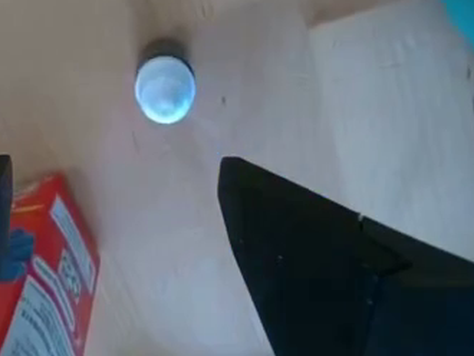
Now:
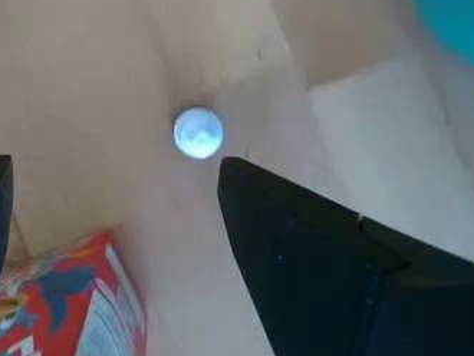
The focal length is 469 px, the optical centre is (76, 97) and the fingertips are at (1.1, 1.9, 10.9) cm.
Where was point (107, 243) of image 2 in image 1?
[55, 194]
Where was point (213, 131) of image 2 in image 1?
[183, 91]
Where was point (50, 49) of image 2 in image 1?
out of view
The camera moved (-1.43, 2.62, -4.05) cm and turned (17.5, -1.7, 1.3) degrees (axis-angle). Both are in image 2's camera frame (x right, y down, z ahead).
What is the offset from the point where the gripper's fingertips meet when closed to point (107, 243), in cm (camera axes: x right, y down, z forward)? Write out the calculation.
Same point in image 1: (55, 194)
Lens distortion: small
With the camera's turn undone = (55, 194) rotated by (-17.5, 1.7, -1.3) degrees = (72, 359)
Shift in y = 359 - 243 = 116 px
Pixels from centre = 359 - 97 = 262 px
Depth = (focal length · move down - pixels from centre · move ahead) / shift = (469 · 2.62 - 262 · (-4.05)) / 116 = (1228.78 - (-1061.1)) / 116 = 2289.88 / 116 = 19.7 cm
Right of the camera = (x - centre x) · depth / focal length = (107 - 76) · 19.7 / 469 = 1.3 cm
Down from the camera = (y - centre y) · depth / focal length = (243 - 97) · 19.7 / 469 = 6.1 cm
Offset = (right, down, depth) - fingertips = (1.3, 6.1, 19.7) - (1.1, 1.9, 10.9) = (0.2, 4.2, 8.8) cm
Between the fingers? no
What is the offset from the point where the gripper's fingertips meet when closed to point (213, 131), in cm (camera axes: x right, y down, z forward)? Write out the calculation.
Same point in image 1: (183, 91)
Lens distortion: small
With the camera's turn undone = (183, 91) rotated by (-17.5, 1.7, -1.3) degrees = (204, 236)
Shift in y = 236 - 131 = 105 px
Pixels from centre = 236 - 97 = 139 px
Depth = (focal length · move down - pixels from centre · move ahead) / shift = (469 · 2.62 - 139 · (-4.05)) / 105 = (1228.78 - (-562.95)) / 105 = 1791.73 / 105 = 17.1 cm
Right of the camera = (x - centre x) · depth / focal length = (213 - 76) · 17.1 / 469 = 5.0 cm
Down from the camera = (y - centre y) · depth / focal length = (131 - 97) · 17.1 / 469 = 1.2 cm
Offset = (right, down, depth) - fingertips = (5.0, 1.2, 17.1) - (1.1, 1.9, 10.9) = (3.9, -0.7, 6.2) cm
Between the fingers? no
